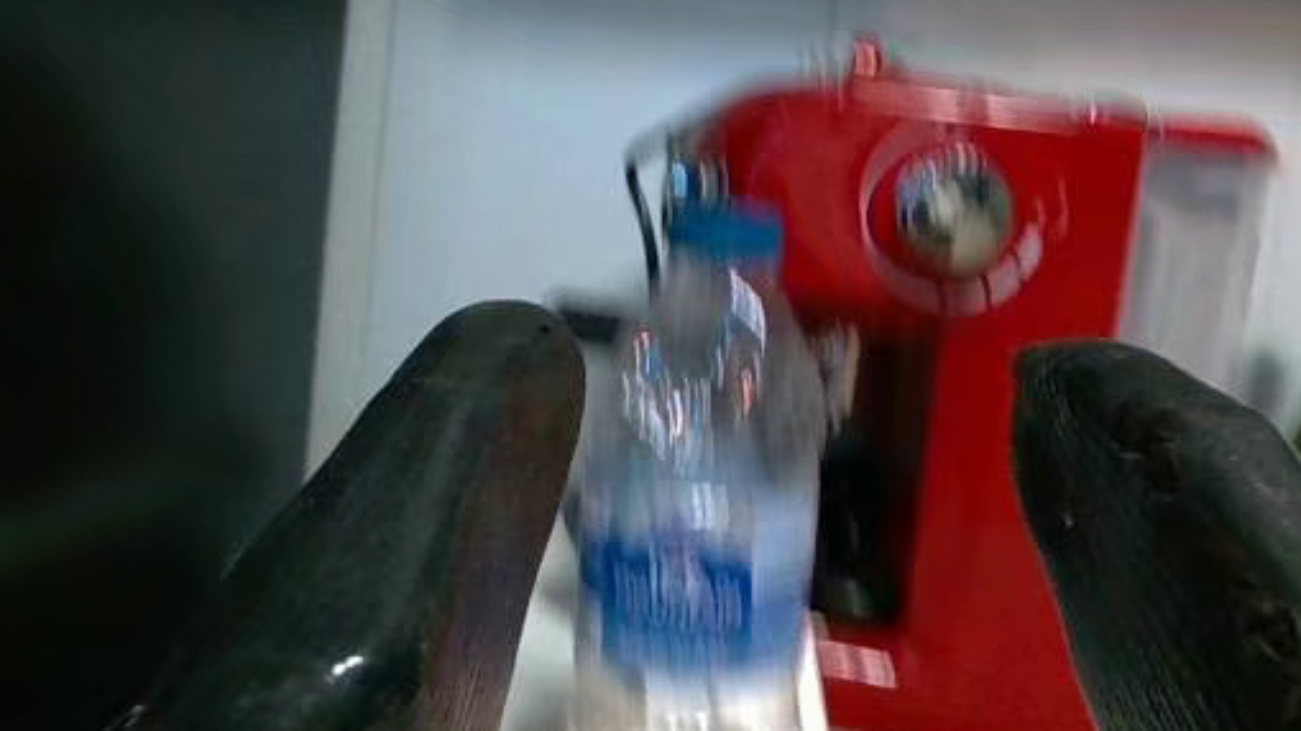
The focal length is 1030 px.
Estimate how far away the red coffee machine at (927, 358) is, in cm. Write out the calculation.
True size: about 27.2 cm
Opposite edges: (848, 727), (986, 90)
Apparent size = sqrt((986 - 848)^2 + (727 - 90)^2) = 652 px
Distance from the camera = focal length * true size / apparent size = 1030 * 27.2 / 652 = 43.0 cm
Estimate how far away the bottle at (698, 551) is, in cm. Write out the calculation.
True size: about 6.1 cm
Opposite edges: (577, 541), (811, 561)
Apparent size = sqrt((811 - 577)^2 + (561 - 541)^2) = 235 px
Distance from the camera = focal length * true size / apparent size = 1030 * 6.1 / 235 = 26.7 cm
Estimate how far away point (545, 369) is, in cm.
9.0
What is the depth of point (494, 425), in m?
0.073
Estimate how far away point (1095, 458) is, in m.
0.081
